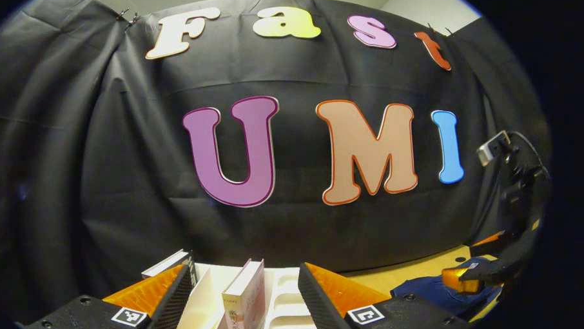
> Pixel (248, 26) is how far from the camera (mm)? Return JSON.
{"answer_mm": 628}
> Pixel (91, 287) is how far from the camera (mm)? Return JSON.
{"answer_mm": 284}
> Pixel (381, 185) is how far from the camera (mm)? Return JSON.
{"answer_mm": 578}
